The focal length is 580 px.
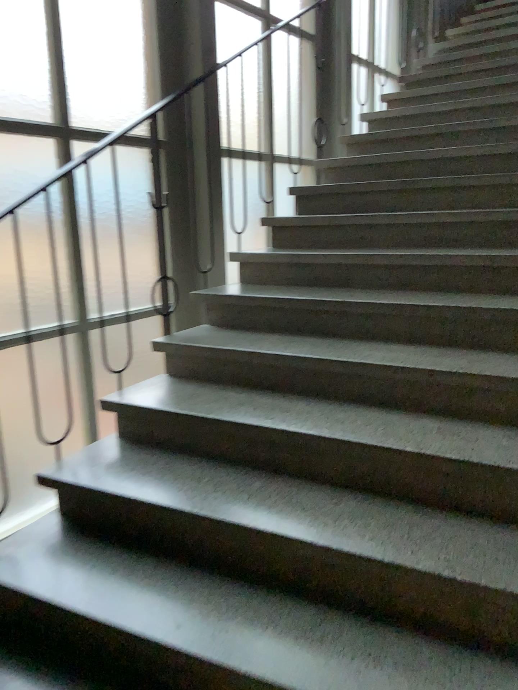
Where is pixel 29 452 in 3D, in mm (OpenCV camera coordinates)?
(-811, 411, 2049)

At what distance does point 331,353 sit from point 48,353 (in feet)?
3.38

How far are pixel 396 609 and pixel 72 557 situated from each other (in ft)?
3.01

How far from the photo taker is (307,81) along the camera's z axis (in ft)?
13.5

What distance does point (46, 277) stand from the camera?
7.19 feet

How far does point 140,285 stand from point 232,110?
1.23 meters

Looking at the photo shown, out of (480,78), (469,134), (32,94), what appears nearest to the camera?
(32,94)

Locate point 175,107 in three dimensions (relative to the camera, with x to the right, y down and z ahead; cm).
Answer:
(-39, -109, 274)

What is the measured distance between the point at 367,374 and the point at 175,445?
2.29ft

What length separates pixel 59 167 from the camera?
2510 millimetres

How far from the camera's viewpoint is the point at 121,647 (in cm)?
139

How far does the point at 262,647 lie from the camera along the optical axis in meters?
1.31

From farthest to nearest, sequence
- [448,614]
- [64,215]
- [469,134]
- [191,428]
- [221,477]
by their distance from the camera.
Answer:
[469,134]
[64,215]
[191,428]
[221,477]
[448,614]

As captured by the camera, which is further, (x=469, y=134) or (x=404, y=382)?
(x=469, y=134)

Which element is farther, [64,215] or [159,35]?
[159,35]

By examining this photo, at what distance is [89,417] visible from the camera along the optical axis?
6.88 ft

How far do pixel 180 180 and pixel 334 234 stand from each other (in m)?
0.80

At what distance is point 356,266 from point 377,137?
4.44ft

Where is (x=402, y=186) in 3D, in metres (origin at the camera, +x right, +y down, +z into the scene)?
(0.74, -0.78, 2.96)

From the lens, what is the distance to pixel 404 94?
13.6 ft

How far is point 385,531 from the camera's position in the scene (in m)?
1.49

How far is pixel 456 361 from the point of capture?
189 cm
